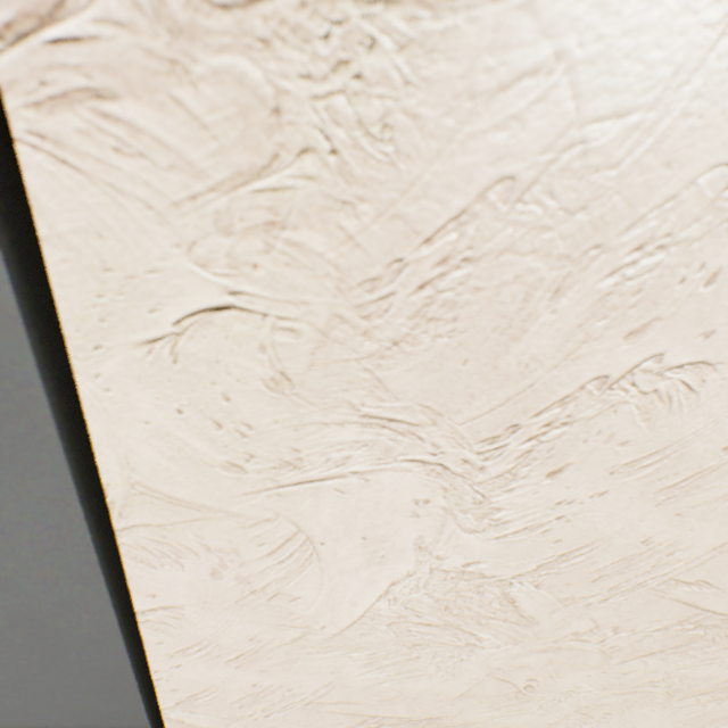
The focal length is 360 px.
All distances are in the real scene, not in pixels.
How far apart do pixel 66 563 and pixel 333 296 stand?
0.41m

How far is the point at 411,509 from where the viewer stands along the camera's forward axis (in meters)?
0.44

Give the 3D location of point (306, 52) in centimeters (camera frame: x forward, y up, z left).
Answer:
(21, 18, 3)

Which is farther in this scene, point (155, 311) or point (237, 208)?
point (155, 311)

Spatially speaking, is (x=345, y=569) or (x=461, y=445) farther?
(x=345, y=569)

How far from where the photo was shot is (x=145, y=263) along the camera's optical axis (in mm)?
266

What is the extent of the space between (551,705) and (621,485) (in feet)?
2.74

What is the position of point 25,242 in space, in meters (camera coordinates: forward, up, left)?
(0.24, 0.08, 0.22)

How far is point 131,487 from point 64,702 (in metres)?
0.50

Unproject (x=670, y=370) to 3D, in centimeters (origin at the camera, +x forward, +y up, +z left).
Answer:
(37, -1, -31)

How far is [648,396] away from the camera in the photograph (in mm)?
382

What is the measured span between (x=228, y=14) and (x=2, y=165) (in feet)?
0.52

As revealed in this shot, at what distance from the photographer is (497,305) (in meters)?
0.31

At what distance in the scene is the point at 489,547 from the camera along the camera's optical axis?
0.50 metres

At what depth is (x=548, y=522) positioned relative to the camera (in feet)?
1.60

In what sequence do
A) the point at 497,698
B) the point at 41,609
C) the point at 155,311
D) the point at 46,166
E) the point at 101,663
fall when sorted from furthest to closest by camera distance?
the point at 497,698 → the point at 101,663 → the point at 41,609 → the point at 155,311 → the point at 46,166

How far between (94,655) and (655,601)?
90cm

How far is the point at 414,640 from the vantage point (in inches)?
25.1

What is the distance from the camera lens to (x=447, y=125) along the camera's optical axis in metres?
0.24

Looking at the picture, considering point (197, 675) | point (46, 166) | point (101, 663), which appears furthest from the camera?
point (197, 675)

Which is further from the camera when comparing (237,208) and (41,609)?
(41,609)

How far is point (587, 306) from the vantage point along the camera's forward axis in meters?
0.32

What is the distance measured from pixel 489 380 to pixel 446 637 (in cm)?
55
